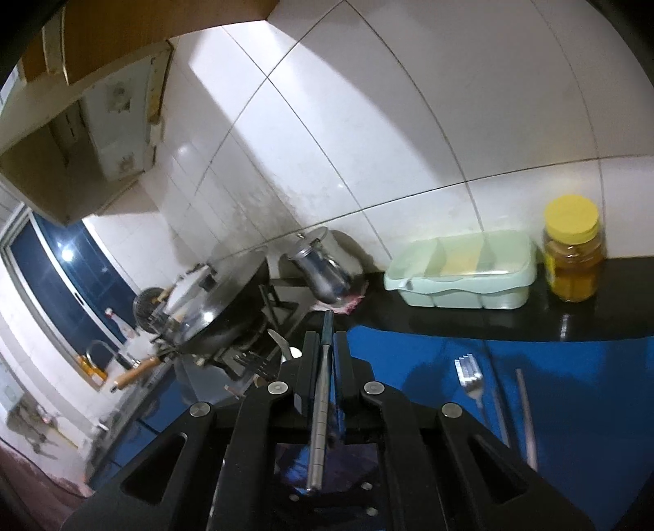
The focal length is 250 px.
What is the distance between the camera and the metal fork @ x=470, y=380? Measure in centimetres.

roughly 23.4 centimetres

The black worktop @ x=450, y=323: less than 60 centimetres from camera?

yes

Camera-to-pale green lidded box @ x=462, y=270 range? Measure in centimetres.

roughly 29.3 centimetres

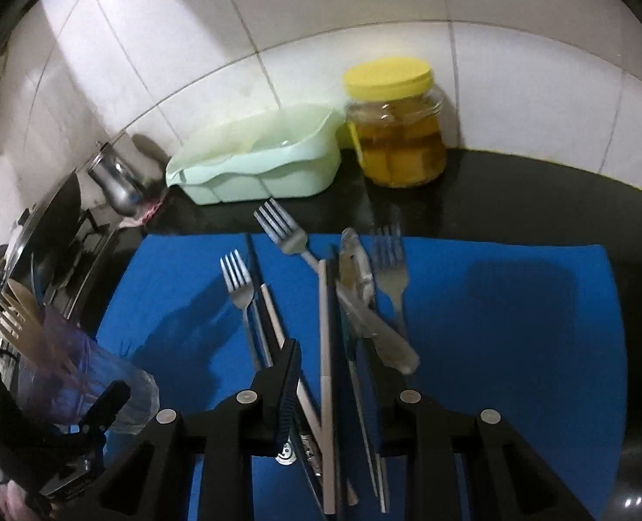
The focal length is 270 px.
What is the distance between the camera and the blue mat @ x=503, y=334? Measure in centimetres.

roughly 14.0 centimetres

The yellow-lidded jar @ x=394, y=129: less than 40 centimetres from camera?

yes

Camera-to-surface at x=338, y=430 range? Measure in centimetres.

roughly 13.7 centimetres

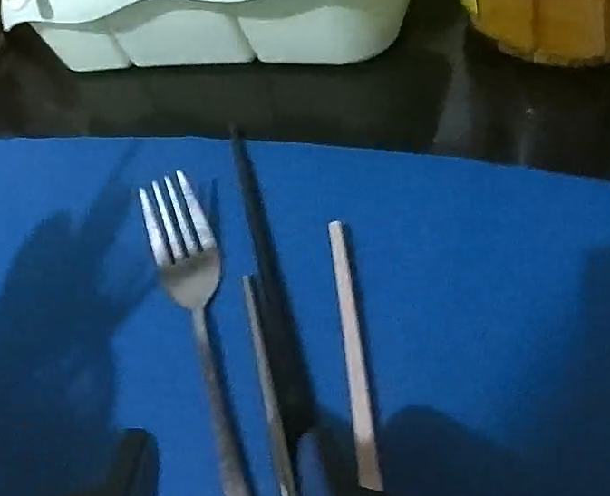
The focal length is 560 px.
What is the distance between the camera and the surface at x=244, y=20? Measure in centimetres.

roughly 23.7 centimetres

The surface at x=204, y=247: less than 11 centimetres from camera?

no

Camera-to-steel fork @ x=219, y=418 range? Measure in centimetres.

roughly 16.6 centimetres

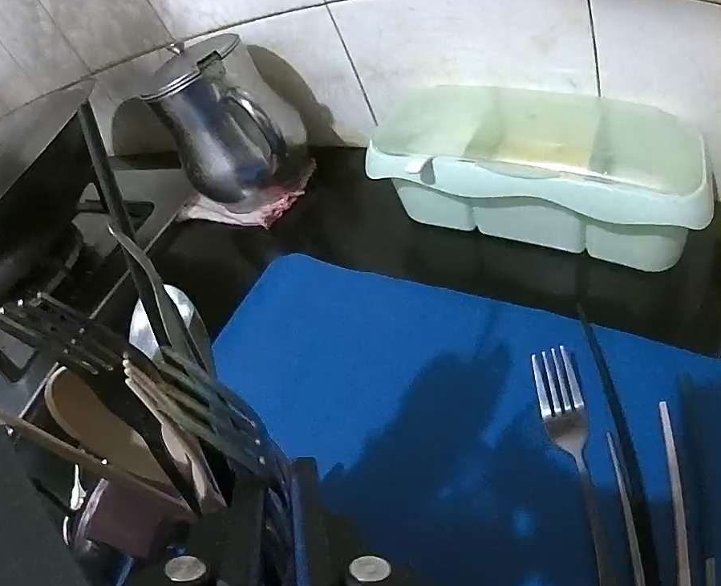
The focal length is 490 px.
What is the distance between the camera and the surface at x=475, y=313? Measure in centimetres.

roughly 30.0 centimetres

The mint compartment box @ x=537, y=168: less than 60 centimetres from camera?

yes

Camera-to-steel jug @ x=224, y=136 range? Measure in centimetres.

roughly 38.0 centimetres

